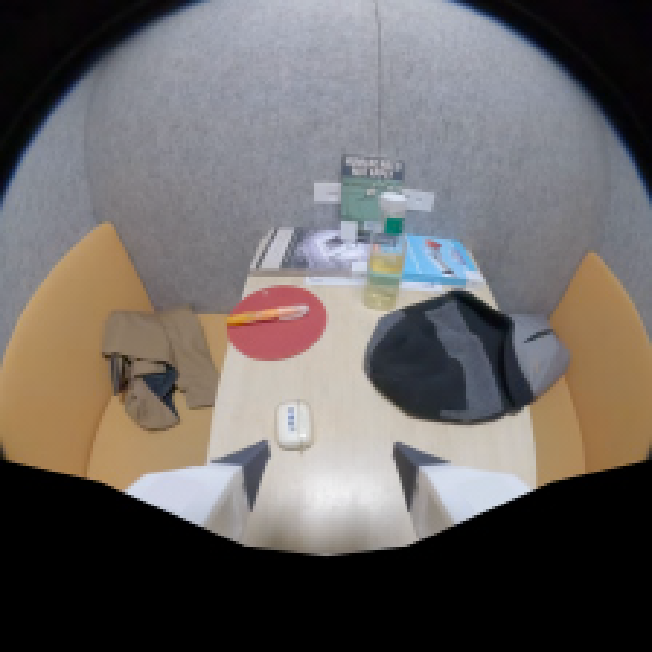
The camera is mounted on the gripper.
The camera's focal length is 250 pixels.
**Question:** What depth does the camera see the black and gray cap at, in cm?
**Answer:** 34.6 cm.

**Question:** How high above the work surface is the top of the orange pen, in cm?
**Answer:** 2.1 cm.

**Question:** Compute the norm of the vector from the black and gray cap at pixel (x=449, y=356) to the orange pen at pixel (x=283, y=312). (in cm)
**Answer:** 27.2 cm.

